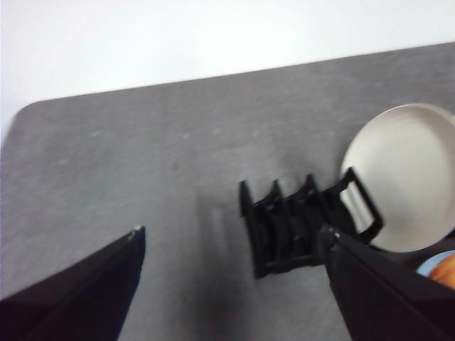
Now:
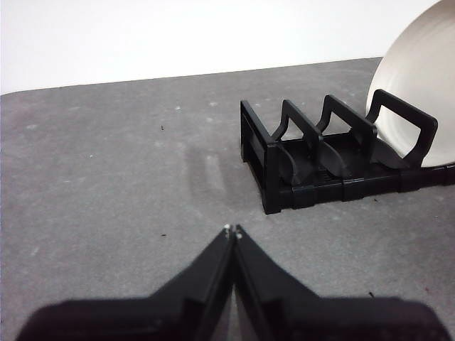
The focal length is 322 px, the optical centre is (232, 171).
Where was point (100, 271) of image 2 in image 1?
[148, 330]
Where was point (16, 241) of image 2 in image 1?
hidden
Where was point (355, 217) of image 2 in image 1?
[317, 284]
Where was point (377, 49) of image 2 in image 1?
[376, 44]
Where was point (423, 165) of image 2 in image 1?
[371, 244]
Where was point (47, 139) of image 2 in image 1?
[82, 181]
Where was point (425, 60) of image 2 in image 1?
[392, 146]
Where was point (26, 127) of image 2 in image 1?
[59, 162]
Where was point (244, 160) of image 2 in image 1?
[241, 215]
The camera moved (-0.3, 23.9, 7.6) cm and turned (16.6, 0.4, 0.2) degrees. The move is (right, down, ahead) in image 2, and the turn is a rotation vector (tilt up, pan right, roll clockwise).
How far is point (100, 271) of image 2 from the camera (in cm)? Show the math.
In image 1: (148, 330)
Lens distortion: small
Corrected for the turn = (148, 330) rotated by (-16.6, -0.4, -0.2) degrees = (127, 471)
Shift in y = 471 - 271 = 200 px
Pixels from centre = 471 - 171 = 300 px
Depth = (focal length * move down - pixels from centre * move ahead) / shift = (322 * 23.9 - 300 * 7.6) / 200 = (7695.8 - 2280) / 200 = 5415.8 / 200 = 27.1 cm
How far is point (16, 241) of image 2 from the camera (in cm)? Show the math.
In image 1: hidden, so can't triangulate
Estimated depth: about 30.5 cm
